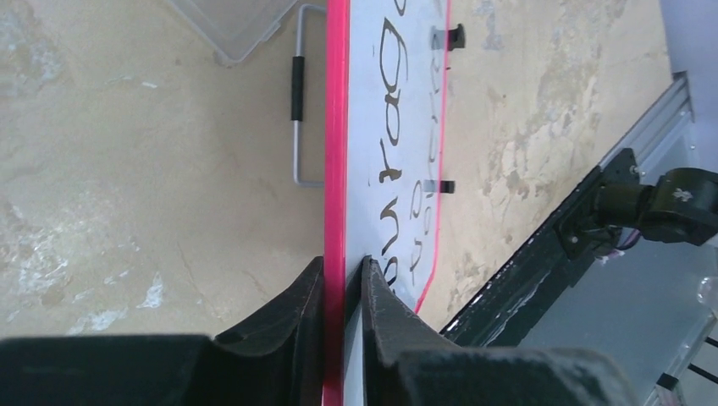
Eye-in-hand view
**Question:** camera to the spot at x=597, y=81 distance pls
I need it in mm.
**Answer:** It's roughly 513 millimeters from the lens.

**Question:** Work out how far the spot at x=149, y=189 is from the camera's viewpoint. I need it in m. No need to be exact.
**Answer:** Roughly 0.27 meters.

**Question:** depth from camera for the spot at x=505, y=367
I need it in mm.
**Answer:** The depth is 33 millimeters.

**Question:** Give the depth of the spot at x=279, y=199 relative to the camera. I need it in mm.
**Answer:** Roughly 321 millimeters.

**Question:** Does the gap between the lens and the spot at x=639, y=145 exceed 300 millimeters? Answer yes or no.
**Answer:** Yes.

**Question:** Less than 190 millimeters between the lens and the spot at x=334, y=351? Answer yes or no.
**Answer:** Yes.

